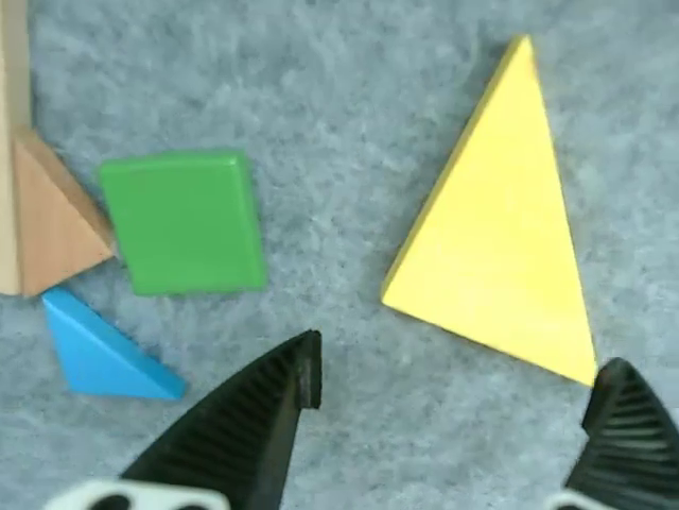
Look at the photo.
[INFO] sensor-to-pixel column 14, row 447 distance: 17.0 cm
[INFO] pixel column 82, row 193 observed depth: 12.2 cm
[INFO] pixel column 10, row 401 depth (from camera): 16.0 cm
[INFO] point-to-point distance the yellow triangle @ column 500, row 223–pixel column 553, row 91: 3.2 cm
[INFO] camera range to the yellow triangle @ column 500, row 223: 11.8 cm
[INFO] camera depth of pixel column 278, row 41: 10.8 cm
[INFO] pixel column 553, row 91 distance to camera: 11.0 cm
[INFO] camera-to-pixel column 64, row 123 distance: 11.9 cm
